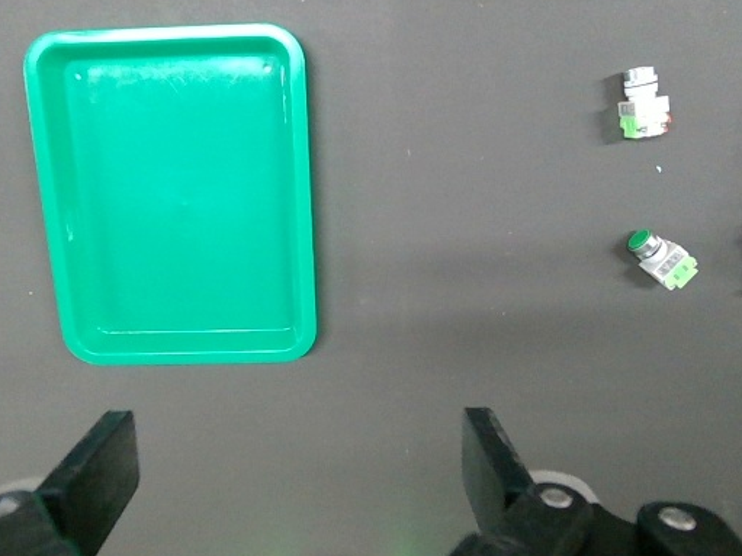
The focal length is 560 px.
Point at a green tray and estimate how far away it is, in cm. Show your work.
Location: (169, 129)
Edge pixels: (163, 27), (177, 362)
Apparent size = √((177 − 163)² + (362 − 27)²) = 335 px
Actual size ≈ 33.1 cm
Distance from the camera = focal length × actual size / apparent size = 560 × 33.1 / 335 = 55.3 cm
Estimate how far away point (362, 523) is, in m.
0.651
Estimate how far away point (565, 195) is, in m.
0.563
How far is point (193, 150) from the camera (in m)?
0.561
